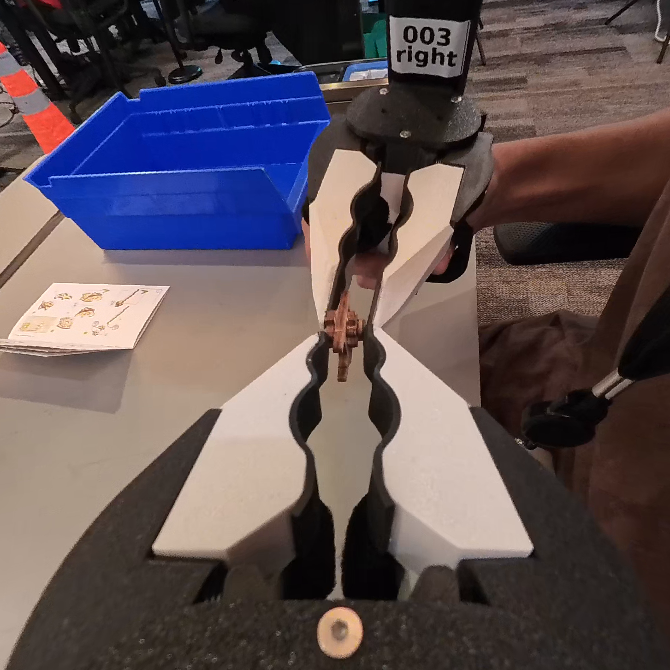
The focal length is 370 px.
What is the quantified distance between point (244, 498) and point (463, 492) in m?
0.04

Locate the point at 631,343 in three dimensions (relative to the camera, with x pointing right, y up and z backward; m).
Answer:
(0.115, -0.004, -0.140)

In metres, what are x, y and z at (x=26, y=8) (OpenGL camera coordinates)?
(-1.705, 1.778, -2.349)

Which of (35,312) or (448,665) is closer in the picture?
(448,665)

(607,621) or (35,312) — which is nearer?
(607,621)

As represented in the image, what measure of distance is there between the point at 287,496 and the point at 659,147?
1.224 ft

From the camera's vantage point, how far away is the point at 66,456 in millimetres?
319

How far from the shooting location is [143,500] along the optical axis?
7.0 centimetres

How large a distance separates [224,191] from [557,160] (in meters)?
0.30

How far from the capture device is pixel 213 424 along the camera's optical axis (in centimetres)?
9.0

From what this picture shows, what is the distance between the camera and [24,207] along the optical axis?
624 millimetres

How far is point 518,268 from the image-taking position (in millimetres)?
1243

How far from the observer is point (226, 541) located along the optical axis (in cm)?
6.2

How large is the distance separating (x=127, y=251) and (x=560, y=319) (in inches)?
20.42

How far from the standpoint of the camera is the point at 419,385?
0.10 metres

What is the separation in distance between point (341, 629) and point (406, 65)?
0.832ft

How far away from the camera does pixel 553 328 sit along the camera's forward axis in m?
0.37

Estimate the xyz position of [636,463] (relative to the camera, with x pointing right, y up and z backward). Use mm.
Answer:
(171, -74, -198)

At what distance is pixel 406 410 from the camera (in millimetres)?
93

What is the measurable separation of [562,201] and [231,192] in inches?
11.78
